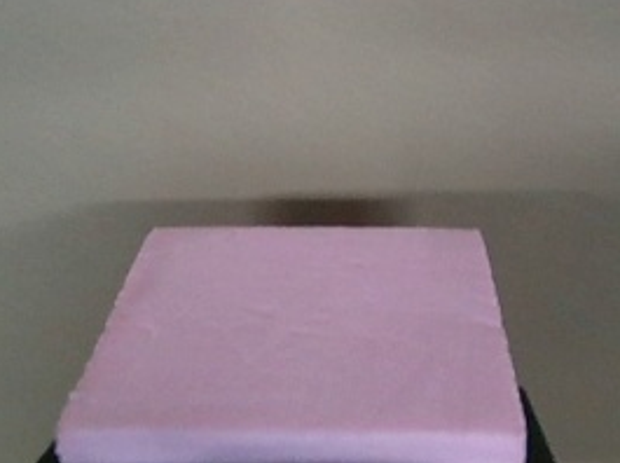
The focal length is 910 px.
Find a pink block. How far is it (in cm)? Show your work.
Location: (295, 438)
Edges: (57, 445), (522, 445)
Apparent size = 522 - 57 = 465 px
Real size ≈ 5.9 cm
Distance = focal length · real size / apparent size = 910 · 5.9 / 465 = 11.5 cm
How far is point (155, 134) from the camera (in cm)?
19.3
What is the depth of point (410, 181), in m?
0.198
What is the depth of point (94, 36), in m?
0.187
